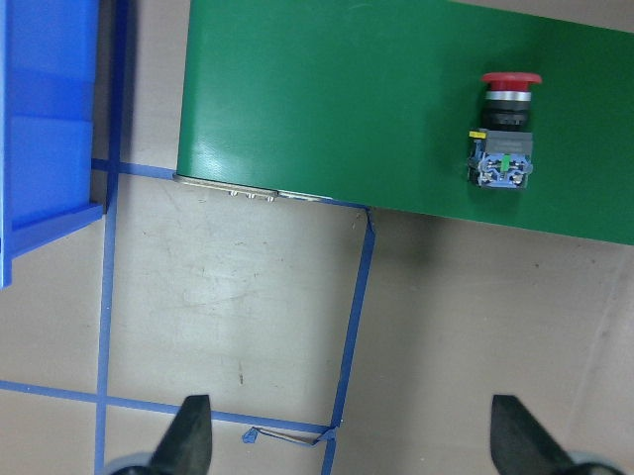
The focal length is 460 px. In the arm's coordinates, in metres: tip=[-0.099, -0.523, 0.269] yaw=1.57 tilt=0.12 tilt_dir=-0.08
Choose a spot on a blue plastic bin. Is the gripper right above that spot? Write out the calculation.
Blue plastic bin: at (50, 35)
Going straight down, the gripper lands at: (335, 236)
Error right in the picture ~ -0.200 m
Error up in the picture ~ 0.162 m
Picture right, in the arm's axes = (cos(yaw), sin(yaw)) = (cos(1.57), sin(1.57)) = (0.001, 1.000)
Picture up, in the arm's axes = (-sin(yaw), cos(yaw)) = (-1.000, 0.001)
Move = error right * picture right + error up * picture up = -0.200 * (0.001, 1.000) + 0.162 * (-1.000, 0.001) = (-0.162, -0.200) m
New position = tip + move = (-0.099, -0.523) + (-0.162, -0.200) = (-0.261, -0.723) m
Distance to move = sqrt((-0.162)**2 + (-0.200)**2) = 0.257 m
Lined up (within 0.02 m)? 0.257 >= 0.02, so no
